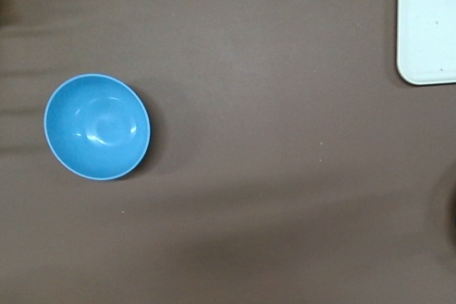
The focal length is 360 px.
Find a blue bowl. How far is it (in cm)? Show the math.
Location: (97, 122)
Edge pixels: (44, 127), (149, 127)
Apparent size = 149 - 44 = 105 px
Real size ~ 13.2 cm
Depth = focal length * real size / apparent size = 360 * 13.2 / 105 = 45.3 cm
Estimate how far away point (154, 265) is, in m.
0.55
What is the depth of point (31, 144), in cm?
51.0
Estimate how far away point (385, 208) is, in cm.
54.1
